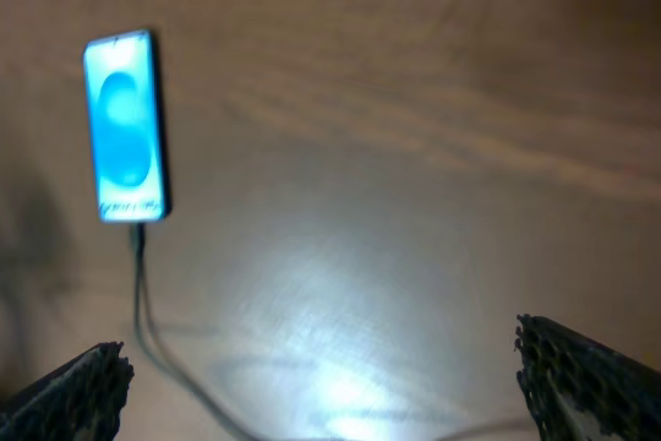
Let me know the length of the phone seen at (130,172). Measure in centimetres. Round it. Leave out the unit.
16

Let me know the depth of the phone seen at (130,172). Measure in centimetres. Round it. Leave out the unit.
35

